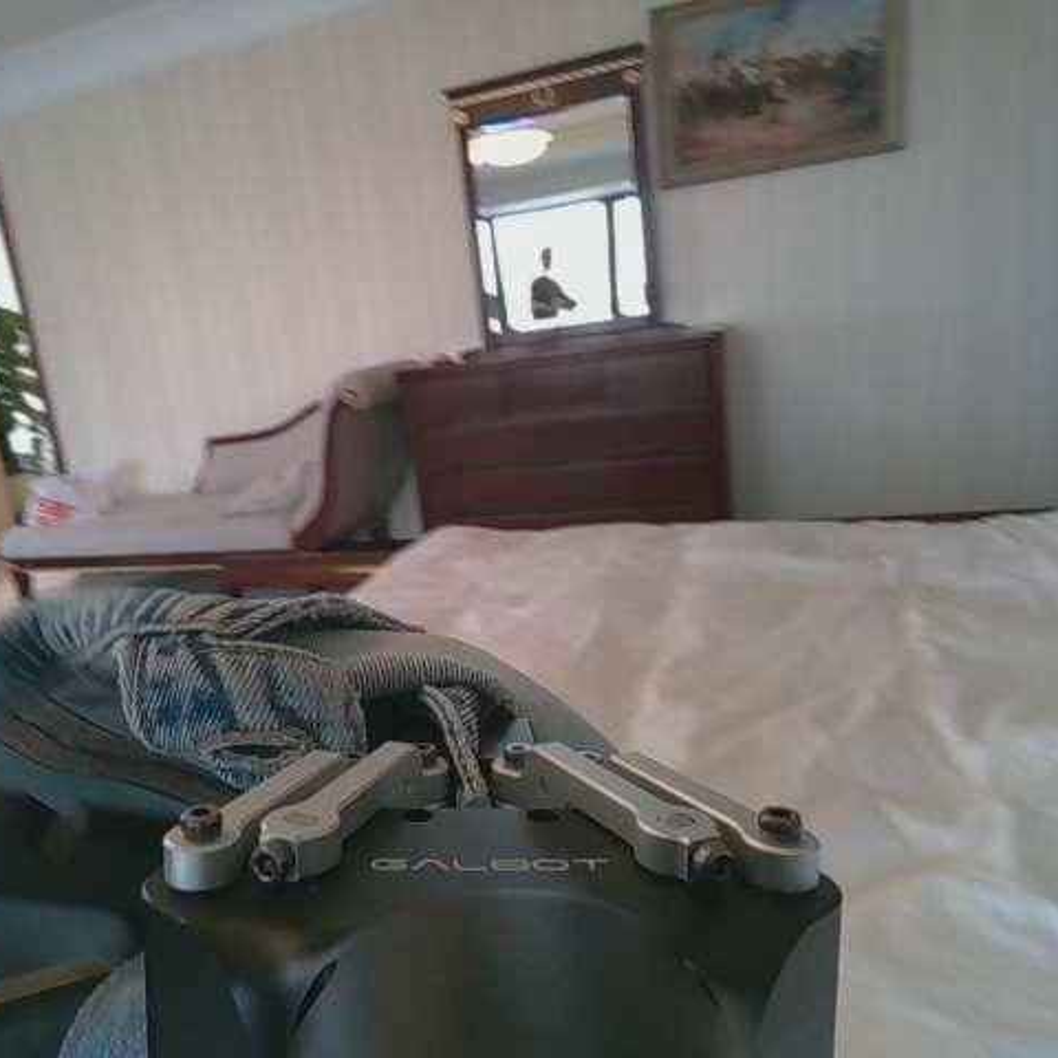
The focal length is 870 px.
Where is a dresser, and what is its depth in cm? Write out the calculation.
Location: (571, 430)
Edge pixels: (411, 437), (724, 421)
Size in the image = sqrt((724 - 411)^2 + (437 - 421)^2) = 313 px
Real size ≈ 111.4 cm
Depth = focal length * real size / size in the image = 870 * 111.4 / 313 = 309.6 cm
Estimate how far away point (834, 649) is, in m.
1.011
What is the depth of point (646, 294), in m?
3.278
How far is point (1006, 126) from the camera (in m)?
2.785
